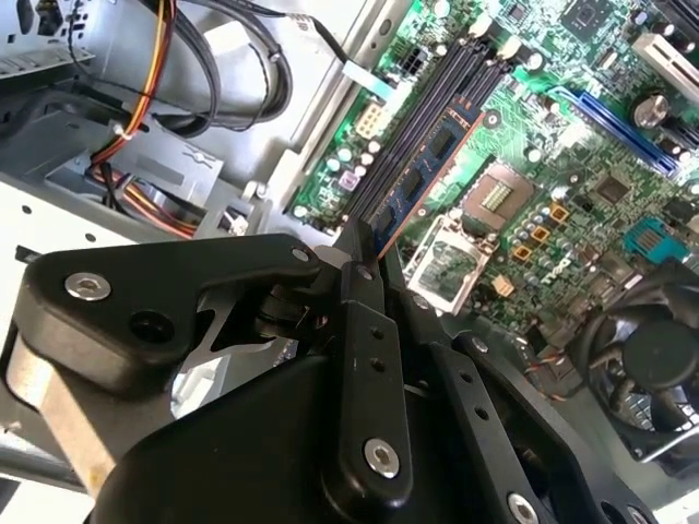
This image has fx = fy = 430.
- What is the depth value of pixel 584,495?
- 7.7 cm
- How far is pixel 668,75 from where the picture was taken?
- 25.2 cm
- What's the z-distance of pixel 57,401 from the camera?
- 6.5 cm
